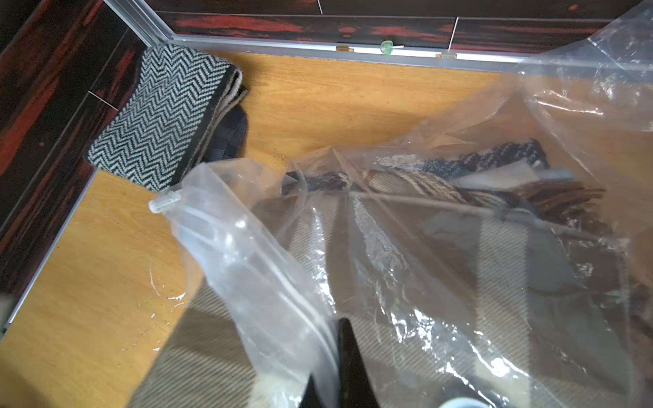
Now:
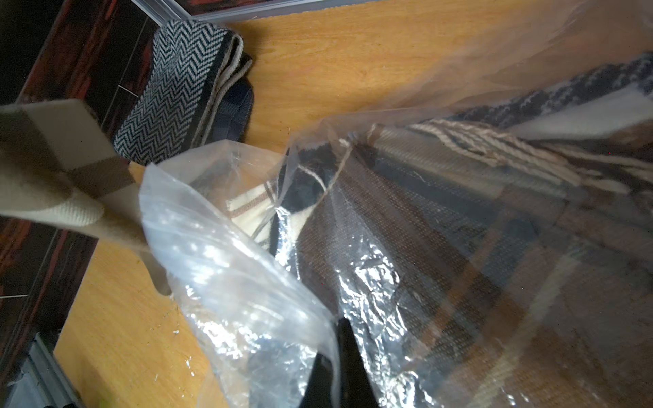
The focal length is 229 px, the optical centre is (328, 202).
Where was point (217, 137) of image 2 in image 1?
[213, 158]
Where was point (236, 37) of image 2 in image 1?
[237, 71]
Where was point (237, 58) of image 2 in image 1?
[236, 89]
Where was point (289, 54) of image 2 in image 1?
[283, 90]
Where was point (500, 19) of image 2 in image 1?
[449, 95]
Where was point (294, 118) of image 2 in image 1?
[288, 147]
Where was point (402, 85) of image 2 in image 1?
[380, 132]
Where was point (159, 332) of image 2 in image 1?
[134, 352]
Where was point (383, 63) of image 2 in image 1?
[365, 112]
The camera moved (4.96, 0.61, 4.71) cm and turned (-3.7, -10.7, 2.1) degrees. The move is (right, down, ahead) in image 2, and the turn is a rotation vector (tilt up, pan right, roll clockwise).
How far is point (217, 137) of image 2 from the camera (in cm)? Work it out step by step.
In image 1: (213, 158)
Lens distortion: small
Corrected for the turn = (213, 158) rotated by (3.7, 10.7, -2.1) degrees = (260, 149)
Shift in x = 260 - 217 = 43 px
Pixels from centre = 260 - 328 = -68 px
Depth = (focal length · move right - pixels from centre · move ahead) / shift = (229 · 4.96 - (-68) · 4.71) / 43 = (1135.84 - (-320.28)) / 43 = 1456.12 / 43 = 33.9 cm
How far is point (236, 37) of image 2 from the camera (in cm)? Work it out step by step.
In image 1: (237, 71)
Lens distortion: small, but non-square pixels can throw off triangulation
Depth by eye ≈ 34.0 cm
